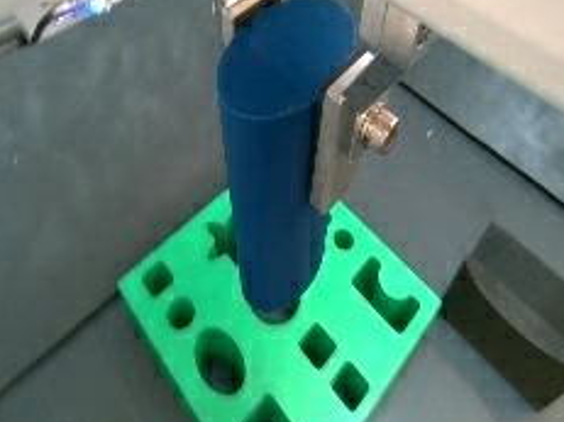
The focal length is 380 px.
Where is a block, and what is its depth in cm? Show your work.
Location: (277, 352)
Edge pixels: (196, 413), (387, 249)
Size in pixels = sqrt((387 - 196)^2 + (413 - 249)^2) = 252 px
Real size ≈ 22.7 cm
Depth = focal length * real size / size in pixels = 380 * 22.7 / 252 = 34.2 cm
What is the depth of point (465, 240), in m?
0.473
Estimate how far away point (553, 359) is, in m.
0.340
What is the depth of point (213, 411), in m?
0.321
